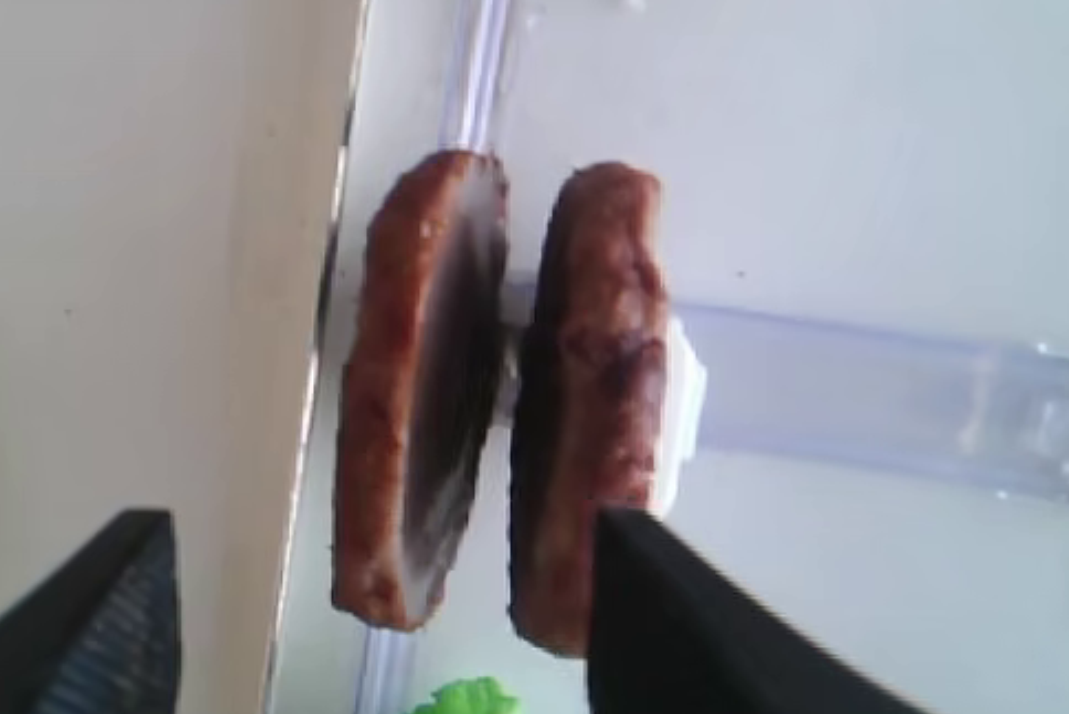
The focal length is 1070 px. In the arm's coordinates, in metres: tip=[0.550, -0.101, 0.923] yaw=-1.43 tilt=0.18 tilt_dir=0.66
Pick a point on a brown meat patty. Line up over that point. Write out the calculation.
Brown meat patty: pixel (427, 359)
Where the gripper would land: (407, 456)
Gap right in the image: about 0.003 m
Gap up in the image: about 0.013 m
Image right, in the arm's axes = (cos(yaw), sin(yaw)) = (cos(-1.43), sin(-1.43)) = (0.140, -0.990)
Image up, in the arm's axes = (-sin(yaw), cos(yaw)) = (0.990, 0.140)
Move = gap right * image right + gap up * image up = 0.003 * (0.140, -0.990) + 0.013 * (0.990, 0.140) = (0.013, -0.001) m
New position = tip + move = (0.550, -0.101) + (0.013, -0.001) = (0.563, -0.102) m
Distance to move = sqrt(0.013^2 + (-0.001)^2) = 0.013 m
Lined up to begin with (within 0.02 m)? 0.013 < 0.02, so yes
